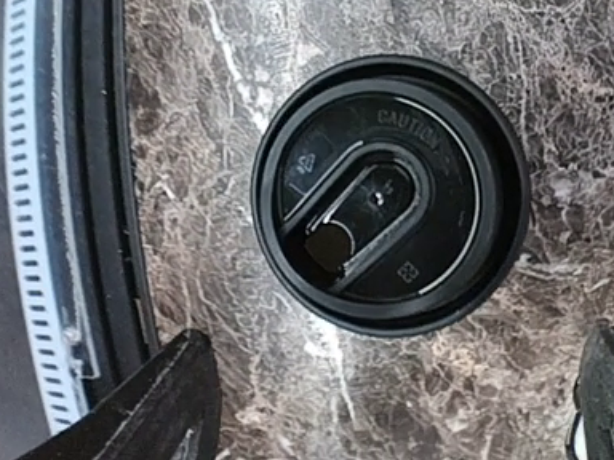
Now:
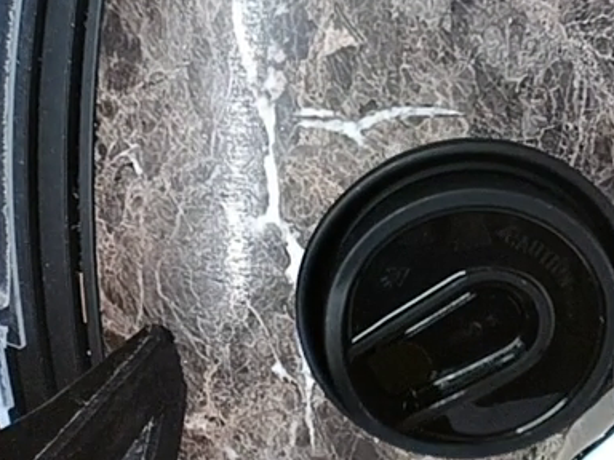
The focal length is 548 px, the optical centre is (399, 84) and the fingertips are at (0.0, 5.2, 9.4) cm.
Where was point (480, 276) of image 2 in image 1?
[366, 148]
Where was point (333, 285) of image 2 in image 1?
[262, 183]
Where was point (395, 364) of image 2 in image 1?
[326, 244]
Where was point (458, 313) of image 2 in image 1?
[361, 188]
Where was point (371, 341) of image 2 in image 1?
[297, 217]
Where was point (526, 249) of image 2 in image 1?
[396, 122]
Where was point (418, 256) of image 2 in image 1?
[319, 143]
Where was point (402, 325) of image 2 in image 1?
[317, 201]
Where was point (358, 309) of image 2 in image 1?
[284, 195]
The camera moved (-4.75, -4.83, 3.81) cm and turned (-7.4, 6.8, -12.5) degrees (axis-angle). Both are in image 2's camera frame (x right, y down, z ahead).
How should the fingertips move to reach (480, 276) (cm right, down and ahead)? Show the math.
Same point in image 1: (366, 148)
Lens distortion: small
Without the rotation = (366, 148) rotated by (7.4, -6.8, 12.5) degrees = (295, 62)
Shift in y = 62 - 276 = -214 px
Pixels from centre = 62 - 84 = -22 px
Depth = (focal length * move down - pixels from centre * move ahead) / shift = (548 * (-4.83) - (-22) * 3.81) / (-214) = (-2646.84 - (-83.82)) / (-214) = -2563.02 / (-214) = 12.0 cm
Right of the camera: about 1.9 cm
Down from the camera: about 4.4 cm
Offset = (right, down, depth) - fingertips = (1.9, 4.4, 12.0) - (0.0, 5.2, 9.4) = (1.9, -0.8, 2.6) cm
If I closed now, would that point be between the fingertips? no
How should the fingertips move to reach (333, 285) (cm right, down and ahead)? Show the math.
Same point in image 1: (262, 183)
Lens distortion: small
Without the rotation = (262, 183) rotated by (7.4, -6.8, 12.5) degrees = (182, 74)
Shift in y = 74 - 285 = -211 px
Pixels from centre = 74 - 84 = -10 px
Depth = (focal length * move down - pixels from centre * move ahead) / shift = (548 * (-4.83) - (-10) * 3.81) / (-211) = (-2646.84 - (-38.1)) / (-211) = -2608.74 / (-211) = 12.4 cm
Right of the camera: about -1.6 cm
Down from the camera: about 4.8 cm
Offset = (right, down, depth) - fingertips = (-1.6, 4.8, 12.4) - (0.0, 5.2, 9.4) = (-1.6, -0.4, 3.0) cm
If I closed now, would that point be between the fingertips? no
